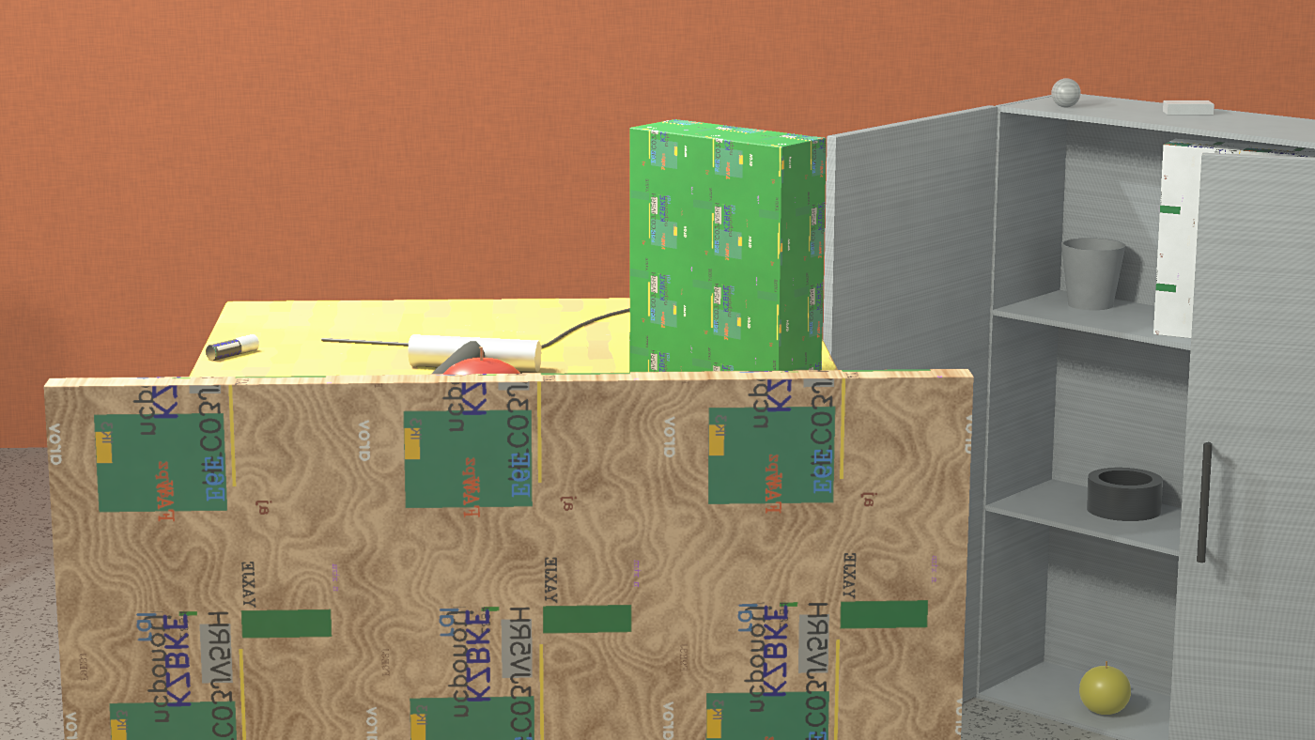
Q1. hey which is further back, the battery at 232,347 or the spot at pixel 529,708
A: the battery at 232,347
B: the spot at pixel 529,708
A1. A

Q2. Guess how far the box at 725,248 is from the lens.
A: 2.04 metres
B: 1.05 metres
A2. A

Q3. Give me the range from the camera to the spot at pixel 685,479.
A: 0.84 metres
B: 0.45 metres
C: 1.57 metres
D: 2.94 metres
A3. C

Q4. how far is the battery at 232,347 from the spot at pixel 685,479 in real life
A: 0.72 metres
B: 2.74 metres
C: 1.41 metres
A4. A

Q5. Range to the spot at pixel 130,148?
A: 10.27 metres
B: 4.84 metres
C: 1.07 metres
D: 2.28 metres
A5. B

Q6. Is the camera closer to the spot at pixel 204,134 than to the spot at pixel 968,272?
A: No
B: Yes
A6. A

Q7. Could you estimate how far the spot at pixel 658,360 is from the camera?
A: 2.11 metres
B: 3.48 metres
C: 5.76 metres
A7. A

